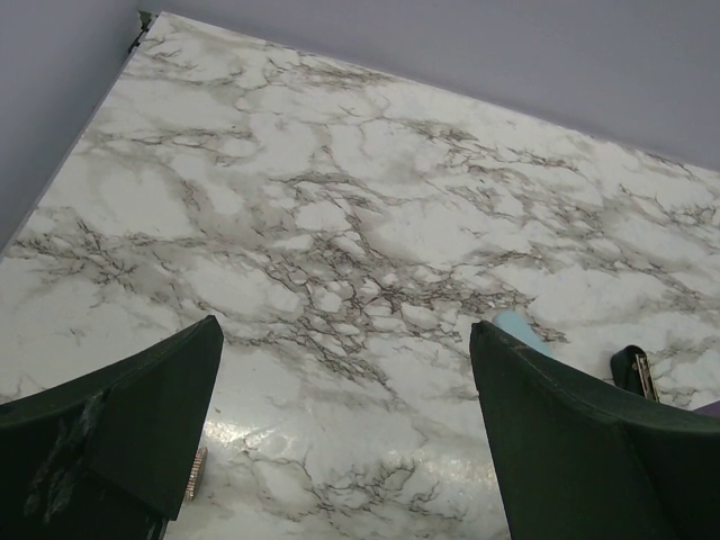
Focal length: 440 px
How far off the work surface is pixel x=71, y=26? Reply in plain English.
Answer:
Its height is 1.9 inches.
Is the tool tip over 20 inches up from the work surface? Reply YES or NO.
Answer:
NO
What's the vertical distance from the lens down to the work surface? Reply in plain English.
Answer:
The camera is at 15.6 inches.
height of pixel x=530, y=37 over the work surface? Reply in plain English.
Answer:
It's 3.8 inches up.
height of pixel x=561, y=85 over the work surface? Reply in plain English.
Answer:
Its height is 1.9 inches.
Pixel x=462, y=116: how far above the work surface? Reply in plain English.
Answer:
Its height is 0.0 inches.
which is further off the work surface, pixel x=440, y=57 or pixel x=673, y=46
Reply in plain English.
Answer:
Pixel x=673, y=46 is higher.
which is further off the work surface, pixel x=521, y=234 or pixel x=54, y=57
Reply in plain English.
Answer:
It's pixel x=54, y=57.
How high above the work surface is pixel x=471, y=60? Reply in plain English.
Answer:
Its height is 1.8 inches.
